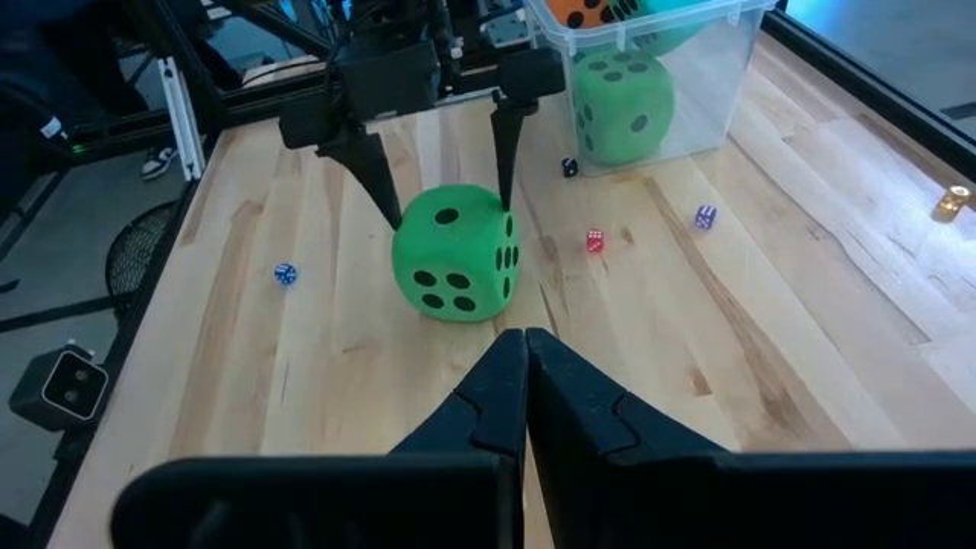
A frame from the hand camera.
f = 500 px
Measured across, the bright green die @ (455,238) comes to 95 millimeters.
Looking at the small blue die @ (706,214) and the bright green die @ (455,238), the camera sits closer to the bright green die.
